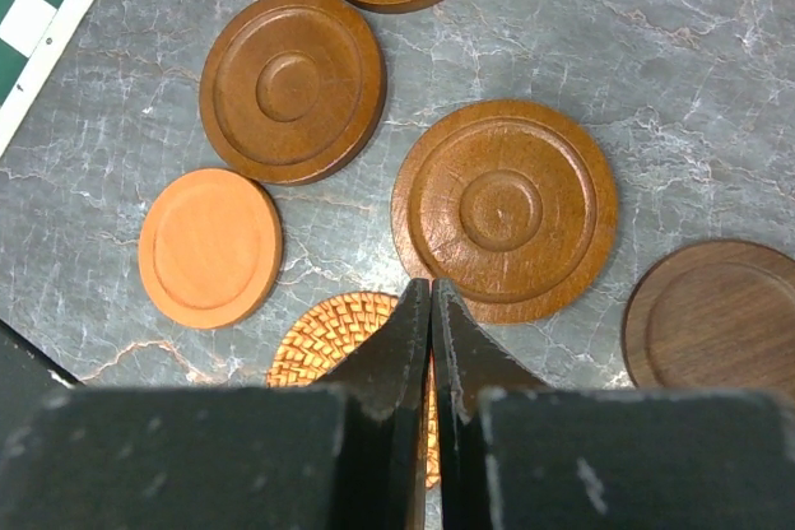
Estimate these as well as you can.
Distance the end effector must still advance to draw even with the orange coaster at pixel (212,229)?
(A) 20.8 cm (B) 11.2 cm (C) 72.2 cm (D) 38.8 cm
(B) 11.2 cm
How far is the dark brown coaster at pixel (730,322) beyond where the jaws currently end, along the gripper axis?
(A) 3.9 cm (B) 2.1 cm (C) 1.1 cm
(A) 3.9 cm
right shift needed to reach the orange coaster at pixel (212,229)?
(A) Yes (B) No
(B) No
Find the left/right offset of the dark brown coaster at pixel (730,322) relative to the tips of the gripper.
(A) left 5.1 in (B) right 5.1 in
(B) right 5.1 in
